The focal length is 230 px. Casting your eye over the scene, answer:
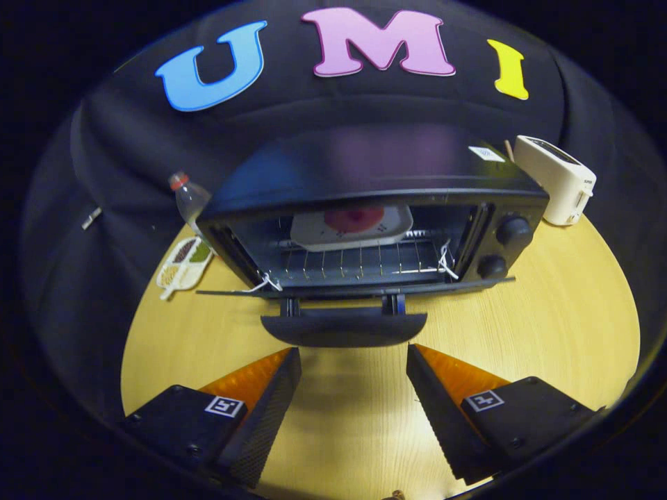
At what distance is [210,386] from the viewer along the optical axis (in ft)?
0.28

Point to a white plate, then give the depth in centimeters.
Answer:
[351,226], 27.3 centimeters

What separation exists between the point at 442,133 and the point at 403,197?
0.18 m

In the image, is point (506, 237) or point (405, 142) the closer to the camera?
point (506, 237)

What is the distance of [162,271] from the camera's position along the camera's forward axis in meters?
0.44

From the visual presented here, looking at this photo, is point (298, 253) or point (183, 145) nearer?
point (298, 253)

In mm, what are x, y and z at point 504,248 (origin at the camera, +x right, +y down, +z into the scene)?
(162, -3, 172)

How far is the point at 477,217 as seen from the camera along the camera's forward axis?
157mm

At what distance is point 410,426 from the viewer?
169mm

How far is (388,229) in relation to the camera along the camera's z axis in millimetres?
260

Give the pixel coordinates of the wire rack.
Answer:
(354,260)

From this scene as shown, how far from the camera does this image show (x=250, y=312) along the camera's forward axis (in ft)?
1.08

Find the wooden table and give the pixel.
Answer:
(527, 334)

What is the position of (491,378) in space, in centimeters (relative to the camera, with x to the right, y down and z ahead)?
(8.0, 7.6, 7.7)

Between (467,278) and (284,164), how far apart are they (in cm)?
24.1

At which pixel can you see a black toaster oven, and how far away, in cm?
(383,180), 15.9 cm

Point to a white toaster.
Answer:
(556,178)

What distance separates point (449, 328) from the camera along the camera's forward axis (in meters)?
0.25

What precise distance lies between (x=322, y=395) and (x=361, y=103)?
2.243 feet

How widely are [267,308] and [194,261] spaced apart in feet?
0.77

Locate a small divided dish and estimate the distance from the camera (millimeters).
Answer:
[184, 262], 436 millimeters

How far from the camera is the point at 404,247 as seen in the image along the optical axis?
0.29 meters

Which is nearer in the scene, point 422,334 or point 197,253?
point 422,334
